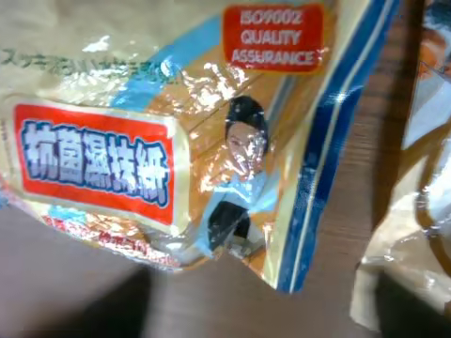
Operator: How do I get my jaws over to the packet near 158,111? Need all three directions. No need to be exact. Don't use digits.
Robot: four centimetres left, four centimetres up, four centimetres forward
